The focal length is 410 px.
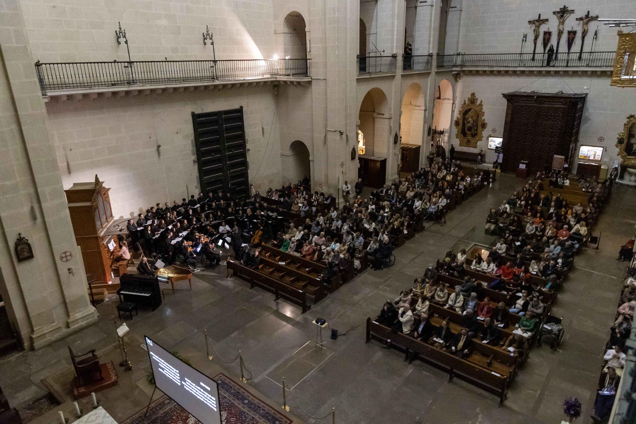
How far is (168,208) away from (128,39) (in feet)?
19.0

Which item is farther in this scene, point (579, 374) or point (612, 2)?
point (612, 2)

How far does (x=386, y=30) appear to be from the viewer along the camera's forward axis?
19.1 meters

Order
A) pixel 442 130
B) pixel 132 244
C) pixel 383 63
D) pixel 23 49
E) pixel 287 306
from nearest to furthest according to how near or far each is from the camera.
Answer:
pixel 23 49 → pixel 287 306 → pixel 132 244 → pixel 383 63 → pixel 442 130

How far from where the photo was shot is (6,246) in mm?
8562

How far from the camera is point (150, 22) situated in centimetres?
1430

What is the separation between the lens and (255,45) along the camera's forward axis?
17.8 m

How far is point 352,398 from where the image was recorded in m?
7.94

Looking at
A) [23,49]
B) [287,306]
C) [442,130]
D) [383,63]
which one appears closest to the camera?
[23,49]

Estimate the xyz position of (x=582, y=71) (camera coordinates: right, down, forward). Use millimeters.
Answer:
(12823, -6824, 20109)

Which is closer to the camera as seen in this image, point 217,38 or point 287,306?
point 287,306

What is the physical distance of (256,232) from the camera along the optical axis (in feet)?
48.8

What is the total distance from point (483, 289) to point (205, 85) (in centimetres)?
1186

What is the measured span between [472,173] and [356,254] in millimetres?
11573

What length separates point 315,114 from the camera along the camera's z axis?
58.7 ft

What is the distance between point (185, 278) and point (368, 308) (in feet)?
17.5

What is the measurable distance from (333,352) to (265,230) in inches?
272

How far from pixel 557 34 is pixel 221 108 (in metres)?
17.2

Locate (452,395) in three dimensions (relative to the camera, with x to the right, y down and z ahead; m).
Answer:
(2.60, 3.54, 7.98)

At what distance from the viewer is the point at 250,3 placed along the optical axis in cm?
1725

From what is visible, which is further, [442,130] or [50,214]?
[442,130]

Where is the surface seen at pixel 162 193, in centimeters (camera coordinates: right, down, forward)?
(-585, -69, 1566)

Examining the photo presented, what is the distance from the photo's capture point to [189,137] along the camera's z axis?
1611 cm
